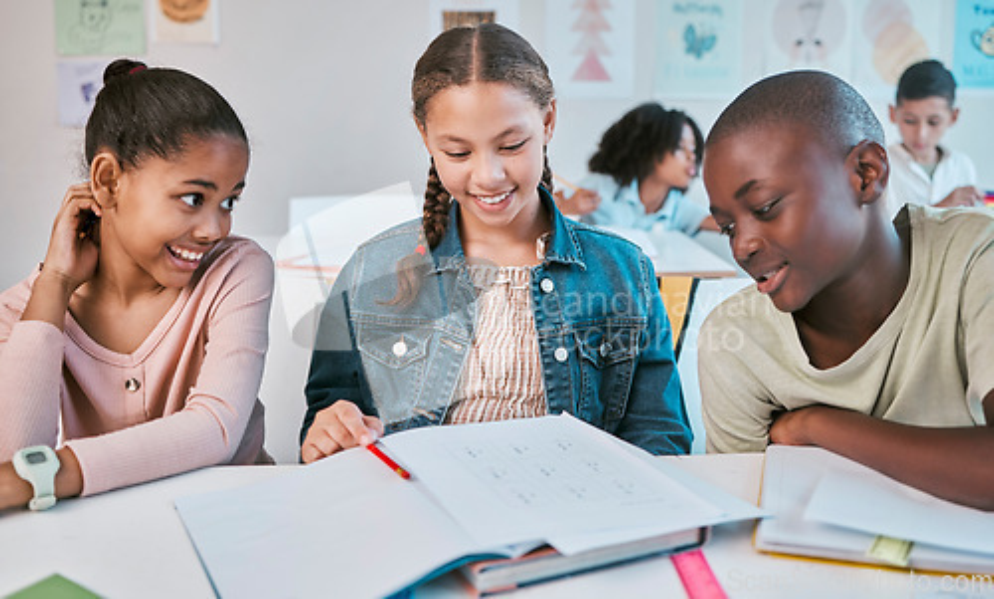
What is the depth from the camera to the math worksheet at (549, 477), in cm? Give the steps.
Edges: (382, 441), (716, 512)
Actual size across the view ~ 25.0 cm
Size in pixels = sqrt((716 - 382)**2 + (512 - 441)**2) = 341 px
Focal length ~ 850 px
Depth = focal length * actual size / size in pixels = 850 * 25.0 / 341 = 62.3 cm
